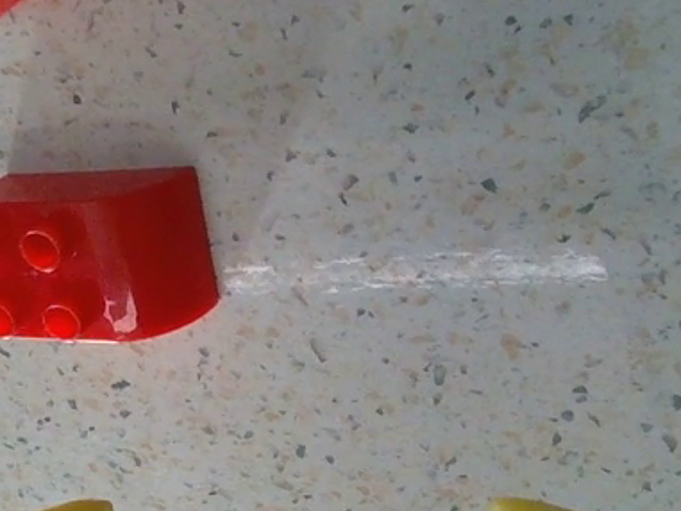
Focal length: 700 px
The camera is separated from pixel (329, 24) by 4.9 inches.
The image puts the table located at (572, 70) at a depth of 4.7 inches.
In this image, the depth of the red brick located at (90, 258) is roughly 5.3 inches.
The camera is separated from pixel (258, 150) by 5.4 inches.
